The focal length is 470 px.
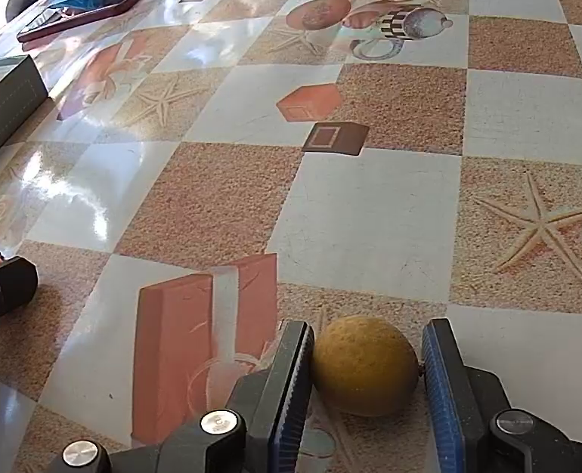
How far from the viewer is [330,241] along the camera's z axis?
0.158 m

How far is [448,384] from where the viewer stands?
3.38 inches

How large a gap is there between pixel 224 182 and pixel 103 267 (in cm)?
6.0

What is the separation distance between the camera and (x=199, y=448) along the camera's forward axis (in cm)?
7.2

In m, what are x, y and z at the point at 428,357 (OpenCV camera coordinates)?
(0.032, 0.029, 0.106)

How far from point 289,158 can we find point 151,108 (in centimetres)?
10.2

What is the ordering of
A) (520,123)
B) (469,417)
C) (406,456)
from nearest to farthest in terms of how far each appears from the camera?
(469,417)
(406,456)
(520,123)

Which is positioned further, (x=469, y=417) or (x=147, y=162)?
(x=147, y=162)

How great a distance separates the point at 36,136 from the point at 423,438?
0.885ft

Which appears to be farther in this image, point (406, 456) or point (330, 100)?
point (330, 100)

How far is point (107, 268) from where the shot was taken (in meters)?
0.174

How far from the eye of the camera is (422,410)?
115 mm

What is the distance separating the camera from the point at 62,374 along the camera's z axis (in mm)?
147

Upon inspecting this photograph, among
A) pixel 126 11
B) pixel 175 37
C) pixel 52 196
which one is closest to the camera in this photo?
pixel 52 196

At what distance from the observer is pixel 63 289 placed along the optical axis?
0.566 feet

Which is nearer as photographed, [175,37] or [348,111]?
[348,111]

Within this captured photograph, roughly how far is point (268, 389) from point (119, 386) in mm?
74

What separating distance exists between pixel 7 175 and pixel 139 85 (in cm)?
9.8

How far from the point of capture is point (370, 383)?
0.340 ft

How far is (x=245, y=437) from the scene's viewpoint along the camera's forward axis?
0.253 feet

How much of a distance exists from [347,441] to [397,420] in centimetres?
1.4

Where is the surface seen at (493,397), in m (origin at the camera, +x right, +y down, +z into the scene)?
(0.039, 0.032, 0.082)

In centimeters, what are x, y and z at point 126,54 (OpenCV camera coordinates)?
(-12.3, -12.8, 30.4)
